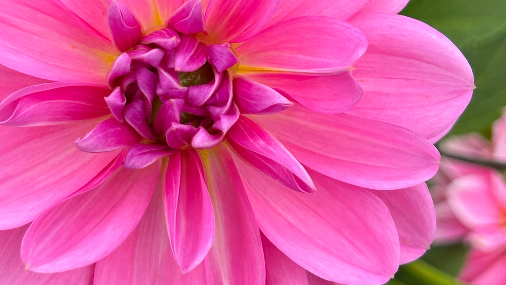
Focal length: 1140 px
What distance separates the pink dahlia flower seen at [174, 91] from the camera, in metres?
0.23 metres

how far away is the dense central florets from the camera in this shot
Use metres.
0.22 metres

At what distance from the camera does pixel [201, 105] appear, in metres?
0.23 metres

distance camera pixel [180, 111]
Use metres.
0.23 metres

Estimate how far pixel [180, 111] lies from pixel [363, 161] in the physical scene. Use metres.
0.04 metres

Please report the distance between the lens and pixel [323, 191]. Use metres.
0.23 metres

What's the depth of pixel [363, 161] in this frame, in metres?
0.23 metres

